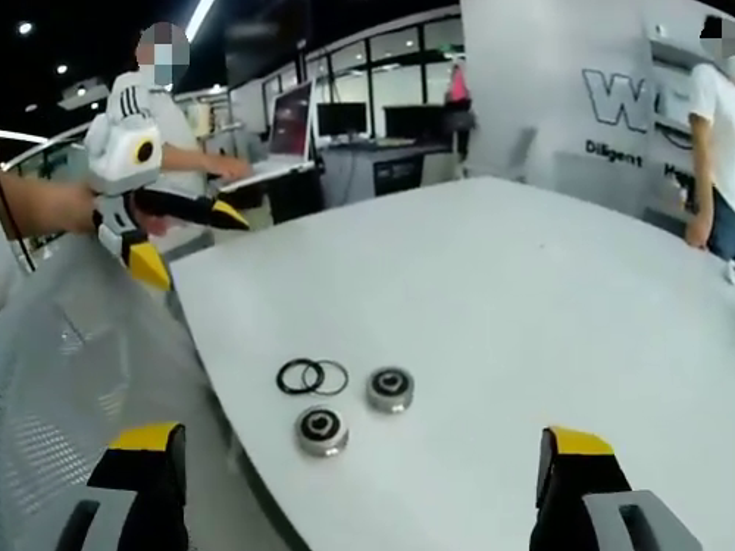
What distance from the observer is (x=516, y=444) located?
8.23 inches

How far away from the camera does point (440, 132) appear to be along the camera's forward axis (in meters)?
2.368

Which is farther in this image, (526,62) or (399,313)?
(526,62)

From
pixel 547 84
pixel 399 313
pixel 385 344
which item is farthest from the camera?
pixel 547 84

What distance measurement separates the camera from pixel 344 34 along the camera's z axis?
10.070ft

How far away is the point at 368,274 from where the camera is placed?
47.4 centimetres

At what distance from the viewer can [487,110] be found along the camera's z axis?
1984 millimetres

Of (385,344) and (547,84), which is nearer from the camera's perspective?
(385,344)

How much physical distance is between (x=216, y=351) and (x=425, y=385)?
23.3cm

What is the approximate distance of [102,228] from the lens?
19.9cm

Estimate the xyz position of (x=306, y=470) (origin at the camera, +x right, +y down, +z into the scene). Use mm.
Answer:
(-46, 150, 202)

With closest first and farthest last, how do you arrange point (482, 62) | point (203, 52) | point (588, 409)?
point (588, 409)
point (482, 62)
point (203, 52)

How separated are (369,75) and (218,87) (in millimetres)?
2224

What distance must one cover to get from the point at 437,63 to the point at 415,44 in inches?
15.30

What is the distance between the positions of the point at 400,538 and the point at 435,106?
3282 millimetres

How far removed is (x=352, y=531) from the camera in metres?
0.158

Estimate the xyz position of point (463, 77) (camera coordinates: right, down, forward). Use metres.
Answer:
(0.778, -1.581, 2.032)

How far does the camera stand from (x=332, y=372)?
29.8 centimetres

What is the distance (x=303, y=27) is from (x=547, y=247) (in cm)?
68.8

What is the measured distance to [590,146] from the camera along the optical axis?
158.8 cm

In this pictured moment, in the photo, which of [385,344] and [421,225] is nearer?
[385,344]

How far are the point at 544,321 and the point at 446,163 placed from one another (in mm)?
2203

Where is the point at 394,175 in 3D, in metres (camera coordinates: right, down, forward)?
(0.203, -0.739, 2.214)
